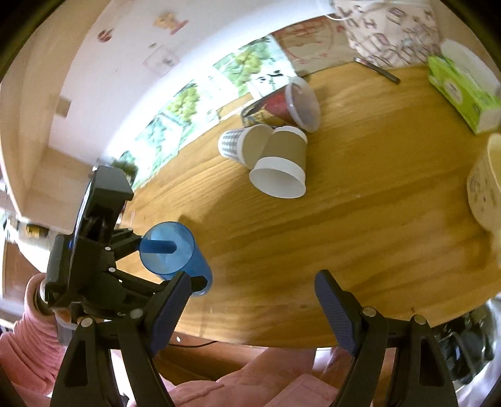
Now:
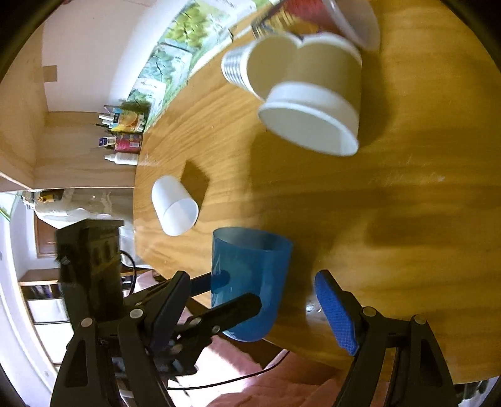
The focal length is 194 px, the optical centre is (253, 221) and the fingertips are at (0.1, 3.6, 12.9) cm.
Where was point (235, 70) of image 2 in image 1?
[231, 147]
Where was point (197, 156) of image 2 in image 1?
[190, 212]
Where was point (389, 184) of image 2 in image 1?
[328, 207]
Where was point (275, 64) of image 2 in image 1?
[258, 145]
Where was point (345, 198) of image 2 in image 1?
[301, 222]
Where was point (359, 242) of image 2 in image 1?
[314, 246]
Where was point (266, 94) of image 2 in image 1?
[252, 164]
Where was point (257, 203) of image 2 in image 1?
[243, 238]
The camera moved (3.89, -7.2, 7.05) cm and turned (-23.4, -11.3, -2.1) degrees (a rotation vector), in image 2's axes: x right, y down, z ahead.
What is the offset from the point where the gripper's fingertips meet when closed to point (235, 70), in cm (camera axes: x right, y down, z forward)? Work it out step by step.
Match in image 1: (231, 147)
Lens distortion: too large to triangulate
Estimated depth ≈ 13.8 cm
Right of the camera ≈ -1.7 cm
Down from the camera ≈ -13.9 cm
Offset = (right, down, depth) - fingertips = (-1.7, -13.9, 13.8) - (0.1, 3.6, 12.9) = (-1.8, -17.5, 0.9) cm
If I closed now, would that point be between the fingertips? no
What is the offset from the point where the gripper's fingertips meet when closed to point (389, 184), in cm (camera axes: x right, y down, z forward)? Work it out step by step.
Match in image 1: (328, 207)
Lens distortion: too large to triangulate
Estimated depth ≈ 11.4 cm
Right of the camera ≈ 10.0 cm
Down from the camera ≈ -2.7 cm
Offset = (right, down, depth) - fingertips = (10.0, -2.7, 11.4) - (0.1, 3.6, 12.9) = (9.9, -6.3, -1.5) cm
If I closed now, would that point be between the fingertips? no
